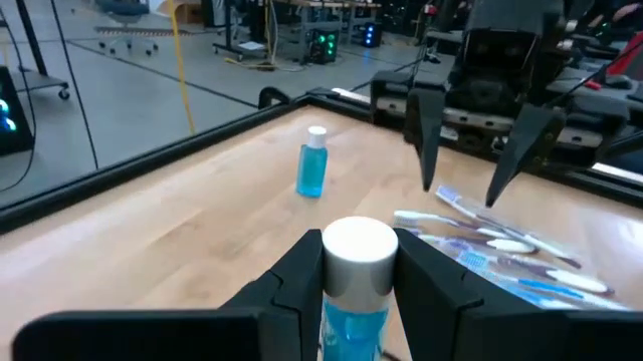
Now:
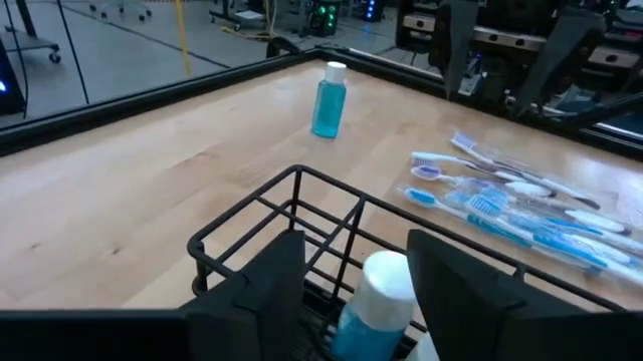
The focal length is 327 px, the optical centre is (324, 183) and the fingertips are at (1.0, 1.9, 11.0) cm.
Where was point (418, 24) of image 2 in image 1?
[391, 106]
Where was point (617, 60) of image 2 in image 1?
[582, 141]
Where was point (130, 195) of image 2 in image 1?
[111, 276]
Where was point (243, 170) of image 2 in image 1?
[226, 241]
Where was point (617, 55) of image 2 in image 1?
[581, 137]
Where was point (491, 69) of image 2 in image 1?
[465, 144]
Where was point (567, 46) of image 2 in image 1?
[532, 133]
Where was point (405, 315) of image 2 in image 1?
out of view
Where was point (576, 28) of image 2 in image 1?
[539, 118]
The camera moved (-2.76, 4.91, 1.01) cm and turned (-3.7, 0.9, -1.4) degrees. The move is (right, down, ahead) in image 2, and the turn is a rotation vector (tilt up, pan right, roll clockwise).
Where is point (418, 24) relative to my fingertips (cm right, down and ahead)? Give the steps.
In image 1: (391, 106)
Lens distortion: small
With the camera's turn undone = (391, 106) rotated by (3.7, -0.9, 1.4) degrees = (389, 85)
Parallax in y = 85 - 24 = 61 px
Pixels from centre = 85 - 183 = -98 px
Depth = (focal length × move down - pixels from centre × move ahead) / parallax = (327 × 4.91 - (-98) × 1.01) / 61 = (1605.57 - (-98.98)) / 61 = 1704.55 / 61 = 27.9 cm
Right of the camera ≈ 8.2 cm
Down from the camera ≈ -13.8 cm
Offset = (right, down, depth) - fingertips = (8.2, -13.8, 27.9) - (1.0, 1.9, 11.0) = (7.2, -15.7, 16.9) cm
Between the fingers? no
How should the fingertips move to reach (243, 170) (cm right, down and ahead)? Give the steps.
In image 1: (226, 241)
Lens distortion: small
With the camera's turn undone = (226, 241) rotated by (3.7, -0.9, 1.4) degrees = (220, 217)
Parallax in y = 217 - 170 = 47 px
Pixels from centre = 217 - 183 = 34 px
Depth = (focal length × move down - pixels from centre × move ahead) / parallax = (327 × 4.91 - 34 × 1.01) / 47 = (1605.57 - 34.34) / 47 = 1571.23 / 47 = 33.4 cm
Right of the camera = (x - centre x) × depth / focal length = (243 - 324) × 33.4 / 327 = -8.3 cm
Down from the camera = (y - centre y) × depth / focal length = (170 - 183) × 33.4 / 327 = -1.3 cm
Offset = (right, down, depth) - fingertips = (-8.3, -1.3, 33.4) - (1.0, 1.9, 11.0) = (-9.3, -3.2, 22.4) cm
Between the fingers? no
